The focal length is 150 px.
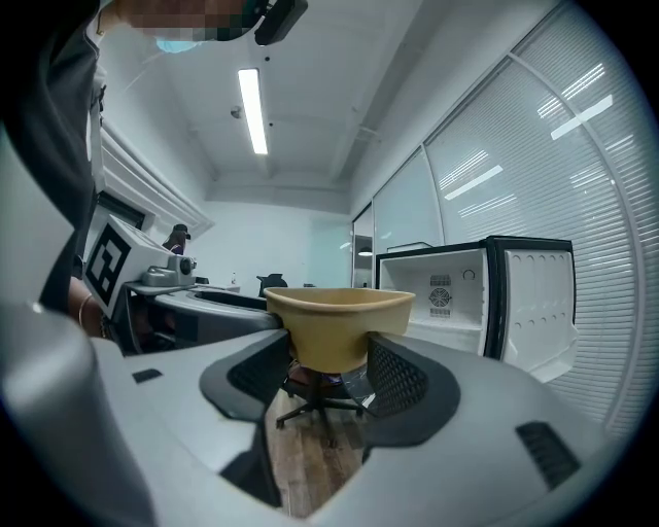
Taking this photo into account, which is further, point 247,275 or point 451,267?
point 247,275

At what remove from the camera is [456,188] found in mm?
860

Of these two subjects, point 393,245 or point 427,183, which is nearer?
point 427,183

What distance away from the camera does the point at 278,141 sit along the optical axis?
7.588 feet

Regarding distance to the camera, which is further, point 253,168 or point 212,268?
point 253,168

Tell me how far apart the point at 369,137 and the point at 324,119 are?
75.2cm

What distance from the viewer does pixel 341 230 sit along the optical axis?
3054 millimetres

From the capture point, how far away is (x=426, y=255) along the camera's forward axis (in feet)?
1.578

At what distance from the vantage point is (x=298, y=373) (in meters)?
0.797

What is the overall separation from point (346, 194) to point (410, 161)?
1993 millimetres

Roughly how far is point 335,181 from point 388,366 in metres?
3.646

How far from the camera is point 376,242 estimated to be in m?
2.052

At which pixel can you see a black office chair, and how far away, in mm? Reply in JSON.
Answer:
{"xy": [319, 396], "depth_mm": 714}

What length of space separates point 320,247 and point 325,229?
393 millimetres

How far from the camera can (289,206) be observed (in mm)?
2949

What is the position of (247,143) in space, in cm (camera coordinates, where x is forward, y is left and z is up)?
(221.3, 146.6, 207.9)

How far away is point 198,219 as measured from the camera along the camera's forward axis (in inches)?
89.81

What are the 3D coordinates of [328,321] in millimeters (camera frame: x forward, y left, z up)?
(103, 0, -43)
